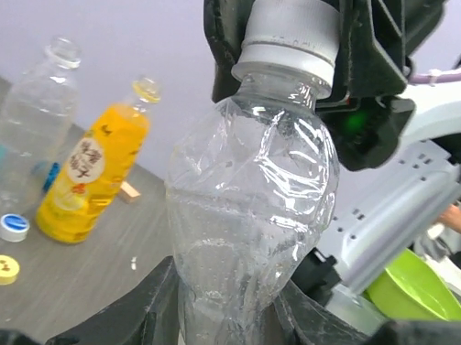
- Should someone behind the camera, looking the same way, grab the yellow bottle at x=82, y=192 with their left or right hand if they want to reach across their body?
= right
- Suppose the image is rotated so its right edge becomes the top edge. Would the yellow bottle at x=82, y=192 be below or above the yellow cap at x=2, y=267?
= above
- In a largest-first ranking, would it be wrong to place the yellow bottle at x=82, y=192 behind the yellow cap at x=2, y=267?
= yes
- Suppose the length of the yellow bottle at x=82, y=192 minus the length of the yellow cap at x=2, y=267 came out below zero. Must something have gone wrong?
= yes
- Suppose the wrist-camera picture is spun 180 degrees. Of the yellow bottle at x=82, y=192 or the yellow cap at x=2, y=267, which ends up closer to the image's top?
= the yellow cap
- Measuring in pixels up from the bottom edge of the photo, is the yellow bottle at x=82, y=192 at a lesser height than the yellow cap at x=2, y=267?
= no
